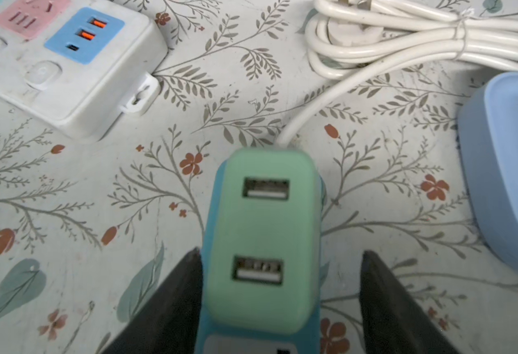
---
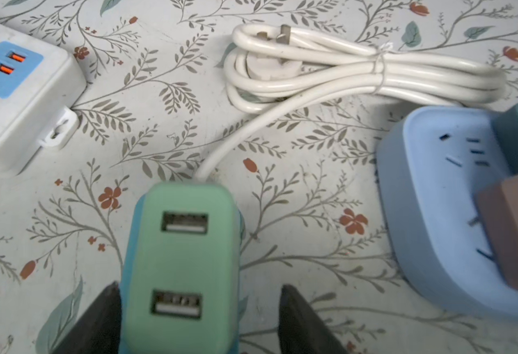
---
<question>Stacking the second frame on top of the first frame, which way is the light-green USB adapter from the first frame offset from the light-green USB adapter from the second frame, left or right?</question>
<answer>Right</answer>
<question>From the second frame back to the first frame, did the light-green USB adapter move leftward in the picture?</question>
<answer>No</answer>
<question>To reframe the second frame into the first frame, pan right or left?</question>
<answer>Left</answer>
